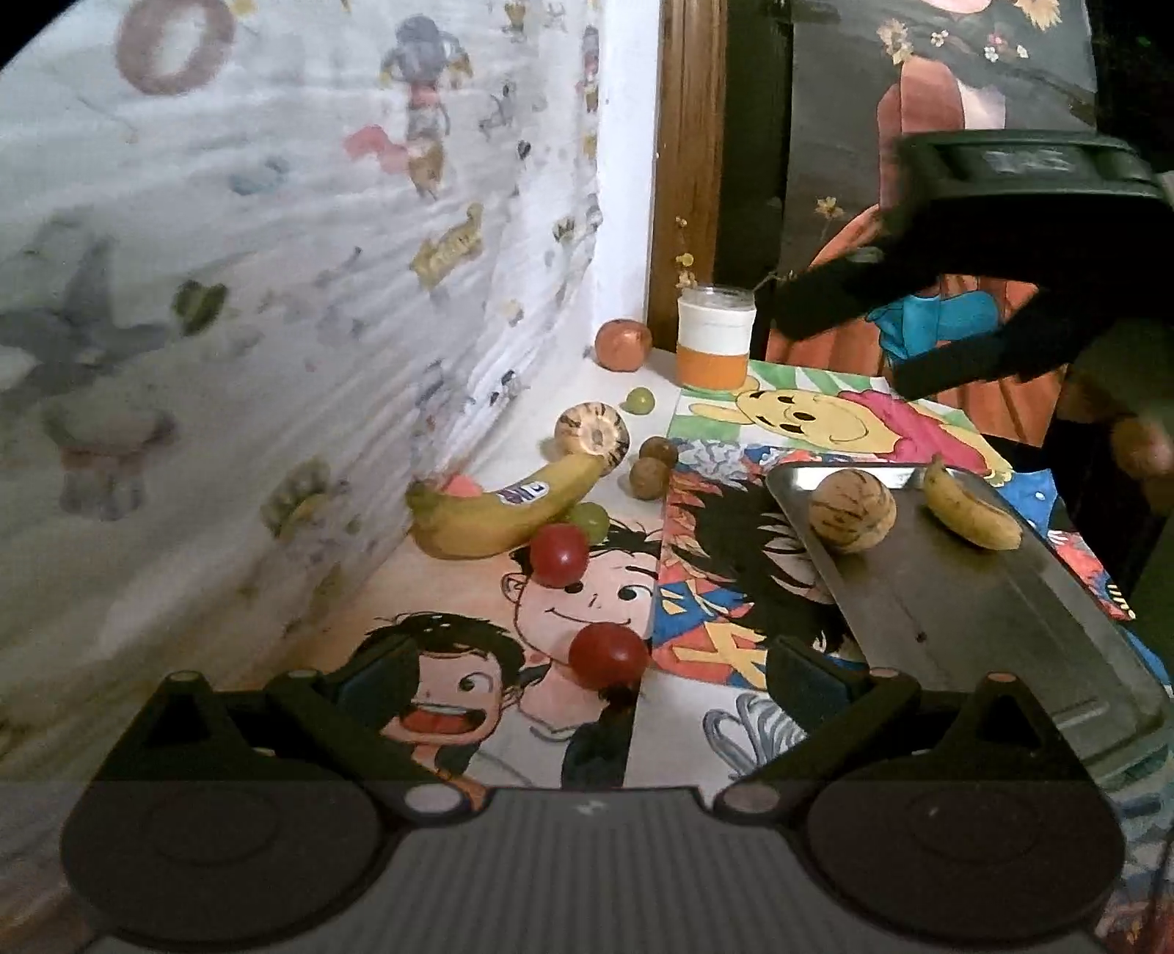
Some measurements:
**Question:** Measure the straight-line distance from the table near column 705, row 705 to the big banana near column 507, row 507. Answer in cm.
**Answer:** 14.4

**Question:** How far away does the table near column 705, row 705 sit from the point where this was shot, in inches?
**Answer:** 8.1

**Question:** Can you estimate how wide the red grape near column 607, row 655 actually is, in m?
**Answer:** 0.032

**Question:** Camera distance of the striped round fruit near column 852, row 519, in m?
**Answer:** 0.291

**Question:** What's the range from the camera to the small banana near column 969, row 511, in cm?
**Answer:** 31.7

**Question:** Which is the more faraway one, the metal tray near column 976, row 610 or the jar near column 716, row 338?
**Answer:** jar

